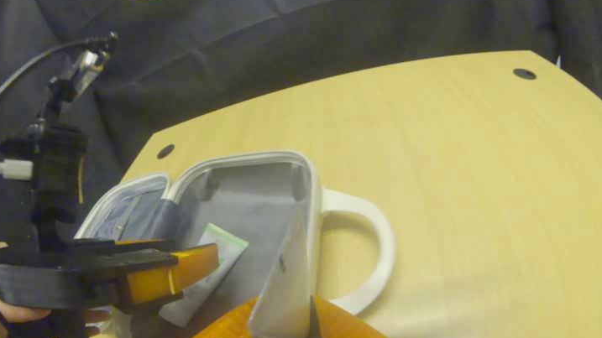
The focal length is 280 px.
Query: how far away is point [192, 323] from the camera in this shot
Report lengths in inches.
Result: ~9.6 inches
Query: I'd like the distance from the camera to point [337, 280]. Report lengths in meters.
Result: ~0.260 meters
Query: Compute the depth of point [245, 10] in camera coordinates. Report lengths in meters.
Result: ~0.609 meters
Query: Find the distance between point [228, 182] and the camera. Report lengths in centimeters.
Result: ~37.7 centimeters
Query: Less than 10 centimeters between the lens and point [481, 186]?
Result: no
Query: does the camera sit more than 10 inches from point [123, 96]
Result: yes
